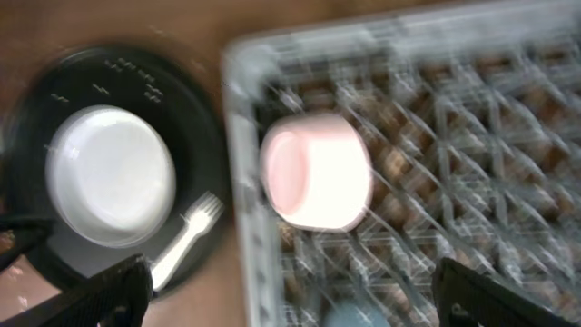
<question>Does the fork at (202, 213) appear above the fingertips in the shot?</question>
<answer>Yes.</answer>
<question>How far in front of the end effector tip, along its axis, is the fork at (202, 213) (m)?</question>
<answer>Estimated 0.256 metres.</answer>
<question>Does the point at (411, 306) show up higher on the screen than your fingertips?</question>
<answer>No.</answer>
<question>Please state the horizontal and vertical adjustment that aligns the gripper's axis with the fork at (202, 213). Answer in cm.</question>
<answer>The in-plane displacement from the gripper axis to the fork at (202, 213) amounts to 11.5 centimetres to the left and 15.3 centimetres down.</answer>
